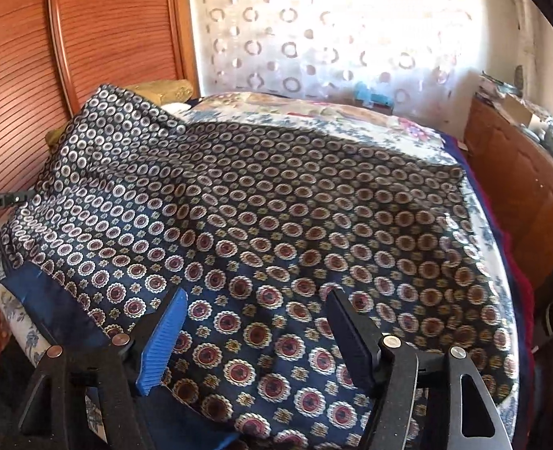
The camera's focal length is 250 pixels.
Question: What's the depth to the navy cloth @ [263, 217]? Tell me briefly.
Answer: The navy cloth @ [263, 217] sits about 21.1 cm away.

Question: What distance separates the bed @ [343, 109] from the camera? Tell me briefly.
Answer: Somewhere near 121.1 cm.

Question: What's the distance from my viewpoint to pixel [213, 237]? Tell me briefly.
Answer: I'd say 18.9 cm.

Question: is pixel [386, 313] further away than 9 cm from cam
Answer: yes

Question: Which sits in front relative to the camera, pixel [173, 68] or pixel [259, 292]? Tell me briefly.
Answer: That would be pixel [259, 292].

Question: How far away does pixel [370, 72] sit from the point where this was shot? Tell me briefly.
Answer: About 157.2 cm.

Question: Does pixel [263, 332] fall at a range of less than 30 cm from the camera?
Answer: yes

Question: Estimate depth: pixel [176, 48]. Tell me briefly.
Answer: I'd say 98.8 cm.

